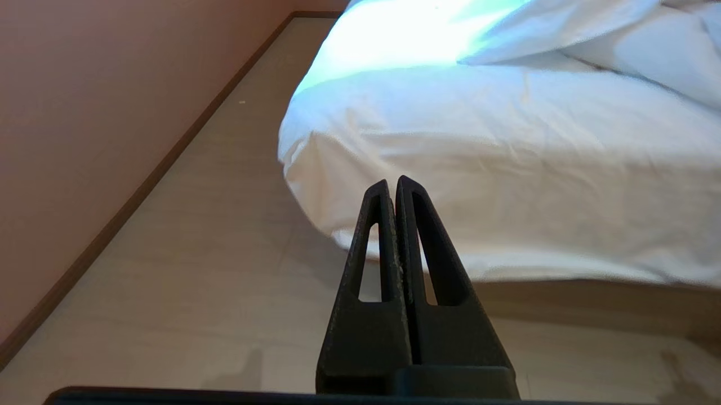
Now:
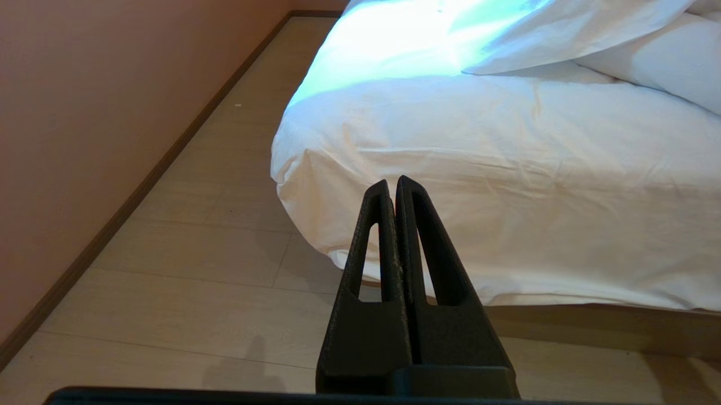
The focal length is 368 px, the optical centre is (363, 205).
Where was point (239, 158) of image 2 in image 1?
[243, 152]
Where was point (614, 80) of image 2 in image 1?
[598, 68]
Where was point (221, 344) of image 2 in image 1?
[228, 326]
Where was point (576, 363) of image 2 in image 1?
[568, 343]
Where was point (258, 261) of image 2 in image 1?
[263, 249]
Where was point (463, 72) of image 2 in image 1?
[458, 62]
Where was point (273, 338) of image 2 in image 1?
[278, 320]
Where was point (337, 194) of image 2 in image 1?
[341, 174]
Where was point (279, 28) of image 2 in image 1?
[281, 29]
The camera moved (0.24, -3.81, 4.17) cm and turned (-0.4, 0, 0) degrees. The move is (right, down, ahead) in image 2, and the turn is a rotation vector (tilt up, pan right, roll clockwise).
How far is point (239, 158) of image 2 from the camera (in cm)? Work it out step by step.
Match in image 1: (243, 152)
Lens distortion: small
Without the rotation = (243, 152) rotated by (0.4, 0, 0) degrees = (243, 149)
Parallax in y = 149 - 158 = -9 px, too small to triangulate
Depth by eye ≈ 136.1 cm
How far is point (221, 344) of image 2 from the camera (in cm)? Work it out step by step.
Match in image 1: (228, 326)
Lens distortion: small
Without the rotation = (228, 326) rotated by (0.4, 0, 0) degrees = (228, 323)
Parallax in y = 323 - 344 = -21 px
Pixels from centre = 323 - 205 = 118 px
Depth = (focal length * move down - pixels from centre * move ahead) / parallax = (368 * (-3.81) - 118 * 4.17) / (-21) = (-1402.08 - 492.06) / (-21) = -1894.14 / (-21) = 90.2 cm
